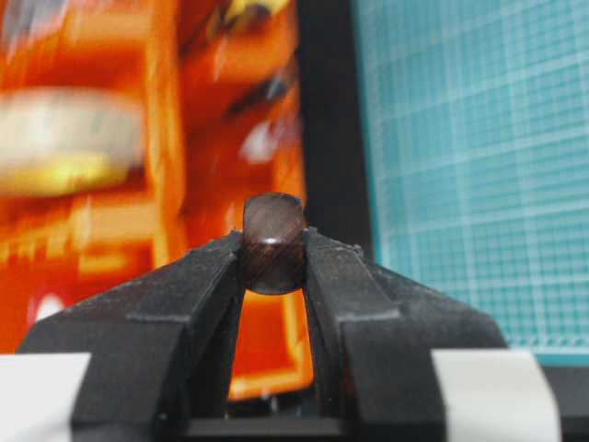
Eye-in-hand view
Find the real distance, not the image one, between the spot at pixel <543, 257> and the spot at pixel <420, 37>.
Around 21.2 centimeters

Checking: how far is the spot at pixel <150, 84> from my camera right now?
Around 33.2 centimeters

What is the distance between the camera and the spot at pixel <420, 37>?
Around 50.4 centimeters

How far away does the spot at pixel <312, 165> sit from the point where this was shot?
Around 58.7 centimeters

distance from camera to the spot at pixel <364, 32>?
Around 54.5 centimeters

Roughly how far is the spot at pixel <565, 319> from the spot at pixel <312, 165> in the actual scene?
Around 27.3 centimeters

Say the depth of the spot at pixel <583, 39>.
Around 41.1 centimeters

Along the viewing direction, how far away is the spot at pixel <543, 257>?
Around 42.9 centimeters

